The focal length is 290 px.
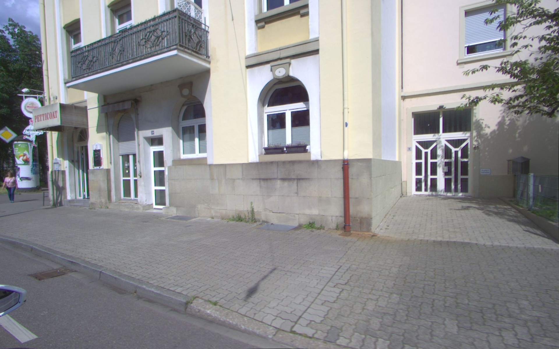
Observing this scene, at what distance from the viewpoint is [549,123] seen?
9215 millimetres

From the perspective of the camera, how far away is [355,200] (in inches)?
246

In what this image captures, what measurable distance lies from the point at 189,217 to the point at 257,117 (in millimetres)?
3445

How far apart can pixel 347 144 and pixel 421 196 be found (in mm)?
6099

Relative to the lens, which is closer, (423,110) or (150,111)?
(150,111)

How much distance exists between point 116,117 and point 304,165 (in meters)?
7.90

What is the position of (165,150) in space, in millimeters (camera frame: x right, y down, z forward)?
(-3764, -932, 9384)

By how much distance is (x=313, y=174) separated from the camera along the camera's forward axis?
22.0 ft

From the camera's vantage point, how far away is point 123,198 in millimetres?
10903

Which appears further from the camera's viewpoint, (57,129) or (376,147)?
(57,129)

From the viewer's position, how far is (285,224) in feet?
23.1

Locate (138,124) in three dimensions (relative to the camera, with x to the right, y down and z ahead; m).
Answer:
(-4.90, -1.87, 9.93)

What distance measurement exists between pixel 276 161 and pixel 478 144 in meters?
7.77

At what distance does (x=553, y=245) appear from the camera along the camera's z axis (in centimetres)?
485

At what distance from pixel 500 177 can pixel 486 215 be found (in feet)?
12.3

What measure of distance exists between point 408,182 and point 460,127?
2.64 metres

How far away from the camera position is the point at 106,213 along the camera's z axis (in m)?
9.41

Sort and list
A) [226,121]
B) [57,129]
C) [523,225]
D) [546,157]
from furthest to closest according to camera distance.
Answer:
[57,129] > [546,157] > [226,121] > [523,225]

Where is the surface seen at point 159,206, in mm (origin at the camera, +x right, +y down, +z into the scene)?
(-4211, 909, 10030)

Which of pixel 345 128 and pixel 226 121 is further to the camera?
pixel 226 121

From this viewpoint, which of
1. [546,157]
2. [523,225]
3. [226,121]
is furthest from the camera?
[546,157]

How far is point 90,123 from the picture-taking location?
1125 cm

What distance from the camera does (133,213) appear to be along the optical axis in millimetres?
9276
